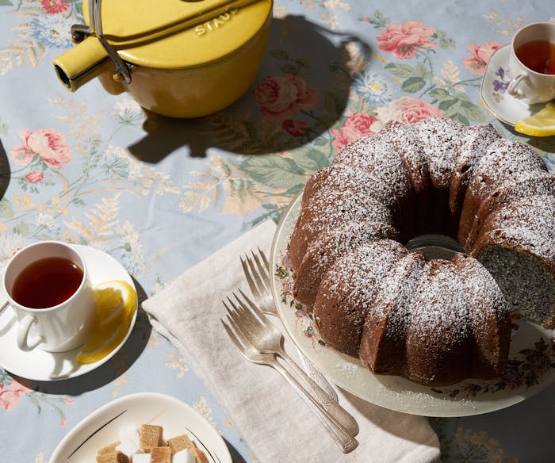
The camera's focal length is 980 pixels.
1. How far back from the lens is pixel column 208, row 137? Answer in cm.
about 80.3 centimeters
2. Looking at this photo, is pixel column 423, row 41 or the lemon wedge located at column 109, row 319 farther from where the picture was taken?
pixel column 423, row 41
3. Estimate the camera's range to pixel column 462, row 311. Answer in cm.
about 62.1 centimeters
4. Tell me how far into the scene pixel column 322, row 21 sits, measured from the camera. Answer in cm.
about 87.1 centimeters
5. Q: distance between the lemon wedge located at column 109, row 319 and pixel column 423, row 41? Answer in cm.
about 37.4 centimeters
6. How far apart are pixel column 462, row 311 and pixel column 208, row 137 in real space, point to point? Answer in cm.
about 28.3 centimeters
